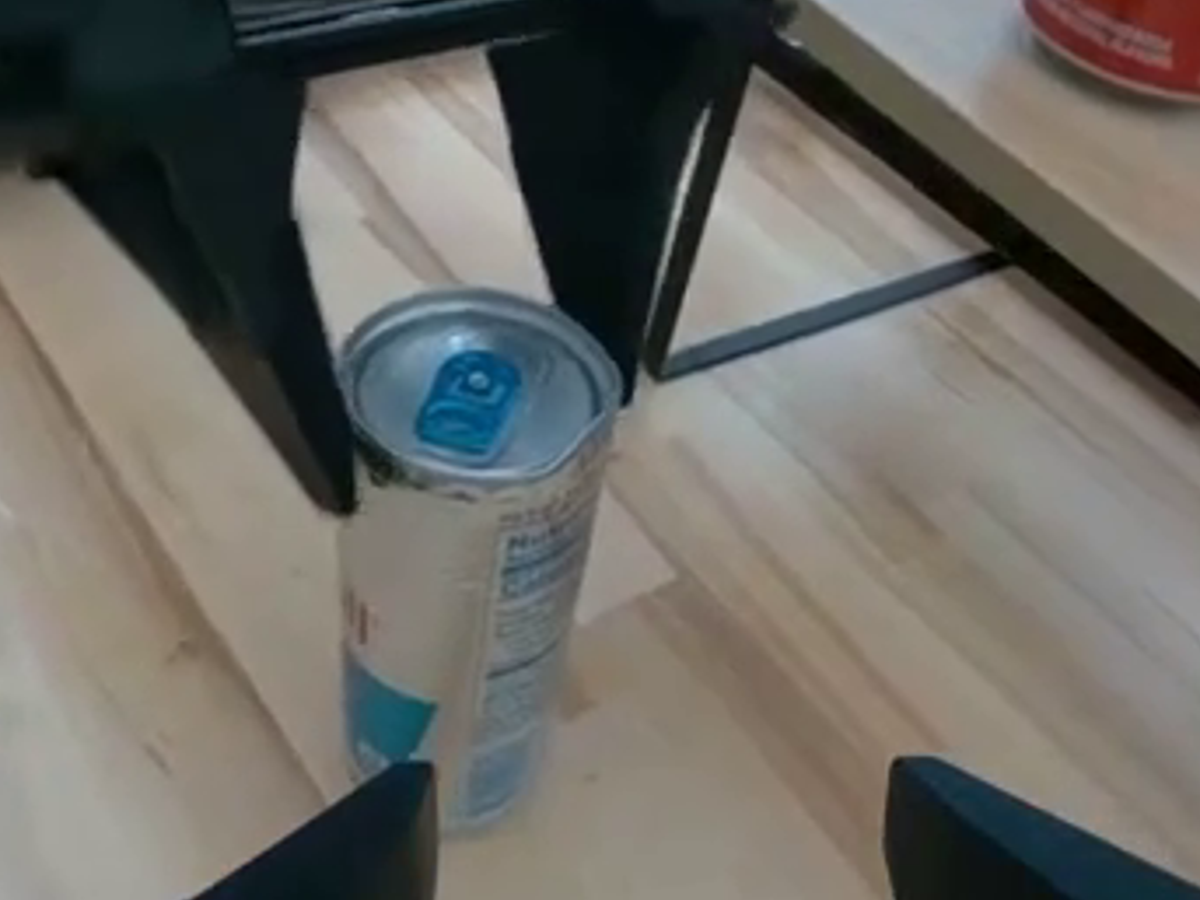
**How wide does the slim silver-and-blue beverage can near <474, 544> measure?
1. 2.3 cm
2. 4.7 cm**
2

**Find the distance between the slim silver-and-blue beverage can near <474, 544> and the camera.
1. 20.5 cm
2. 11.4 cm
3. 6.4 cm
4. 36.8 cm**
1

